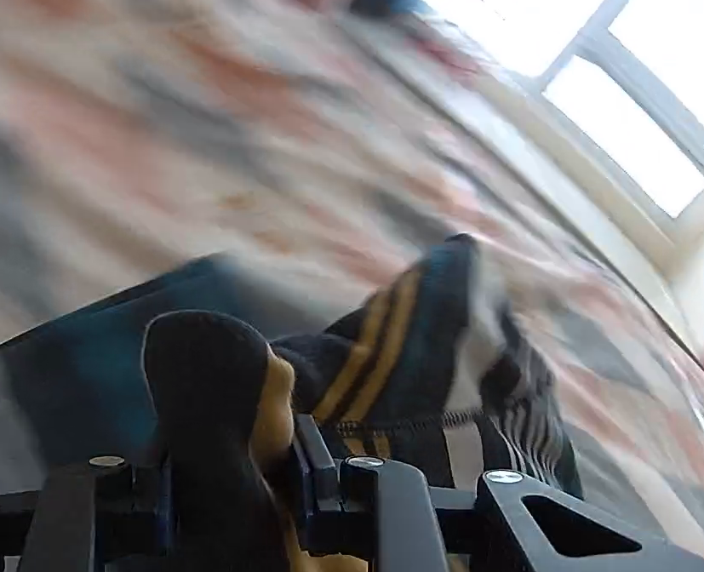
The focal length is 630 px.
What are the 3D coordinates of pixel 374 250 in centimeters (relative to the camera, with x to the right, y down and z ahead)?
(1.9, -2.8, 51.3)

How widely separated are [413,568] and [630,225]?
2.396 meters

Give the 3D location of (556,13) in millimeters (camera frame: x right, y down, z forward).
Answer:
(778, -979, 2097)

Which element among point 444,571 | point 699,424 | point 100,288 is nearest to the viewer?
point 444,571

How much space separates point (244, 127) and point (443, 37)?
5.481 ft

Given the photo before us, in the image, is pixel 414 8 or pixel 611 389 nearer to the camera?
pixel 611 389

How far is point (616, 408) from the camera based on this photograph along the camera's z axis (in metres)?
0.648

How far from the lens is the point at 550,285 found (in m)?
0.761

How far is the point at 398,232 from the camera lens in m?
0.568

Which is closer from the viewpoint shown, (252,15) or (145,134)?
(145,134)

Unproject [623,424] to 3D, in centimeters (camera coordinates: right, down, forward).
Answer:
(29.8, 14.5, 63.3)

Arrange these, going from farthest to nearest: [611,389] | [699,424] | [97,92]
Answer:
[699,424] → [611,389] → [97,92]

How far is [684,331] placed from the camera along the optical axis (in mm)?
1776

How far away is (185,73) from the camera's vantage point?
1.750 feet

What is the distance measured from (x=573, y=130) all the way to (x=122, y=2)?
1.990m

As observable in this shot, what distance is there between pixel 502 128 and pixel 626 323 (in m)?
1.204

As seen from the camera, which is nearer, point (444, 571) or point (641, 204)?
point (444, 571)

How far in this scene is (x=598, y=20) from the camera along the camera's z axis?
2.075 m

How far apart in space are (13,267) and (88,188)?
0.086m

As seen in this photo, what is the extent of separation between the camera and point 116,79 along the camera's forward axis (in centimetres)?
45.4

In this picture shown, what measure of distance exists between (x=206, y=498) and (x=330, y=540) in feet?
0.080

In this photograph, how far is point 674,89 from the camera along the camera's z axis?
2101mm

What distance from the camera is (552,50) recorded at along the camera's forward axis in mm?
2161
